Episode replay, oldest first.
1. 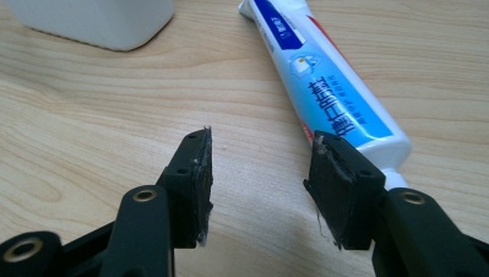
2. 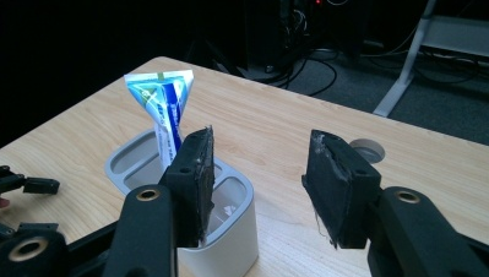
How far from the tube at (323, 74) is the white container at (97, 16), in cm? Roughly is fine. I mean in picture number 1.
~16 centimeters
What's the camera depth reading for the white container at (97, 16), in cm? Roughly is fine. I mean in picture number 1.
~18 centimeters
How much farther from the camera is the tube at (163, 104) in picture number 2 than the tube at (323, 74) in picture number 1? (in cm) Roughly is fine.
10 centimeters
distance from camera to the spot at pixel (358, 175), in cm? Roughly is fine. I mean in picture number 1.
~7 centimeters
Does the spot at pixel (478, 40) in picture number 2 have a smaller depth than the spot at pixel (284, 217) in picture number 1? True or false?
false
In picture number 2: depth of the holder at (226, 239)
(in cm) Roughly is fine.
~20 centimeters
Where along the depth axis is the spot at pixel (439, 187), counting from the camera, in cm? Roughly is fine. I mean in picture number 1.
~13 centimeters
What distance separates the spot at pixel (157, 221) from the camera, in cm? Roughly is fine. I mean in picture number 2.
~6 centimeters
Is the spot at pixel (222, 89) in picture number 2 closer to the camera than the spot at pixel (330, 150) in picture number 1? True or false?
false
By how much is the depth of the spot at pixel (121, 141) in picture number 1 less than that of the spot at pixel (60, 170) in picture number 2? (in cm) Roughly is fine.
26 centimeters
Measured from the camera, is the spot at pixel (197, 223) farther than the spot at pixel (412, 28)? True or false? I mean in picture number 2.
false
